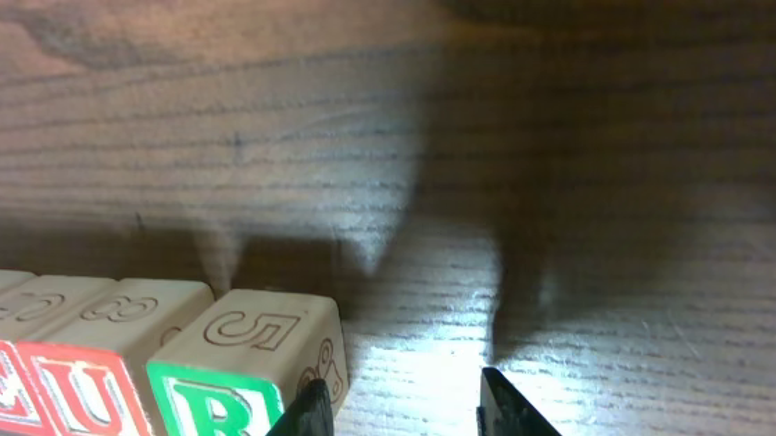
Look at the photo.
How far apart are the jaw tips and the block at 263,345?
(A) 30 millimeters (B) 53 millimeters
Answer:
A
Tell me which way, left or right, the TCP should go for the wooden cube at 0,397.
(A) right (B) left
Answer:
B
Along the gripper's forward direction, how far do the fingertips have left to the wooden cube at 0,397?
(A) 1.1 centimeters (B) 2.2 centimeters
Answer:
A
